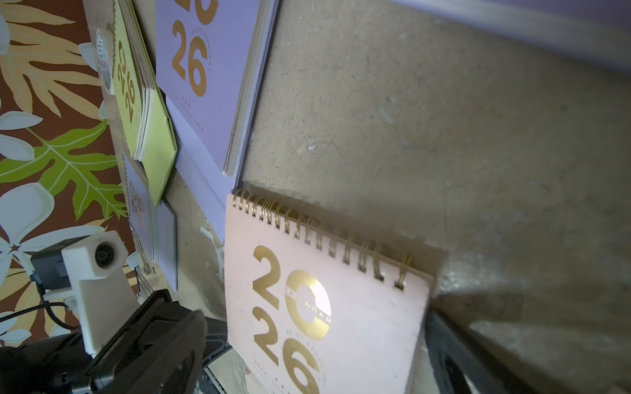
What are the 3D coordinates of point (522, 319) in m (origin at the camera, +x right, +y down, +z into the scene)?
(0.073, 0.040, 0.077)

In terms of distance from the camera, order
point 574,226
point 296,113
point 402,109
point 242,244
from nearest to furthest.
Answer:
point 574,226 → point 402,109 → point 296,113 → point 242,244

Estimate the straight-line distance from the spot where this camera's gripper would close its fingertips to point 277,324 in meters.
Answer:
0.065

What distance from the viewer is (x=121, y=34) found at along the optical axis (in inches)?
10.98

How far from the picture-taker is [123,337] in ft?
0.609

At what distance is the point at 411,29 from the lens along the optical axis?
83 mm

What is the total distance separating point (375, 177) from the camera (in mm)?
103

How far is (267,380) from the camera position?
17.0cm

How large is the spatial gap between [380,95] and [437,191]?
4.4 cm

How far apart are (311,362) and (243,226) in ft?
0.297

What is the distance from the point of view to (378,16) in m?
0.089

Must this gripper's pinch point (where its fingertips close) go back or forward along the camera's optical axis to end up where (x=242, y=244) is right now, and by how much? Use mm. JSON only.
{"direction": "forward", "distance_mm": 64}

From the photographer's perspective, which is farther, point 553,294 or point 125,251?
point 125,251

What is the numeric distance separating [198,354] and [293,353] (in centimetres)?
7.0

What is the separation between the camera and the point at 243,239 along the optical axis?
15.7 centimetres

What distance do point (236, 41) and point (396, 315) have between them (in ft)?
0.540

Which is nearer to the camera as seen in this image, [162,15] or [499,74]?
[499,74]

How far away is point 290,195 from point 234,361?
23.7cm

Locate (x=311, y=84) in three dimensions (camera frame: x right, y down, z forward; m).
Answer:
(-0.001, -0.055, 0.117)

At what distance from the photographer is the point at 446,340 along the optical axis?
0.080m

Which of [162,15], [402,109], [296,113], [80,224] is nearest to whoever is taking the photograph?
[402,109]

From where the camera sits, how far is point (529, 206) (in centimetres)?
7.0

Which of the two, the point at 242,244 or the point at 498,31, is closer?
the point at 498,31

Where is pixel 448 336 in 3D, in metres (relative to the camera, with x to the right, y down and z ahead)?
(0.048, 0.047, 0.079)

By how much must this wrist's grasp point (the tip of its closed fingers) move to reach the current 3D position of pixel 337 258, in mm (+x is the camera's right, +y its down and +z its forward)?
(11, -23, 12)

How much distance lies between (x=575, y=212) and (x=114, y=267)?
28.1 cm

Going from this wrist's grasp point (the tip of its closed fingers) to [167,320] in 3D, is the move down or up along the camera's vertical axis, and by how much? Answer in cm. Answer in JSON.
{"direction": "down", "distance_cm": 5.8}
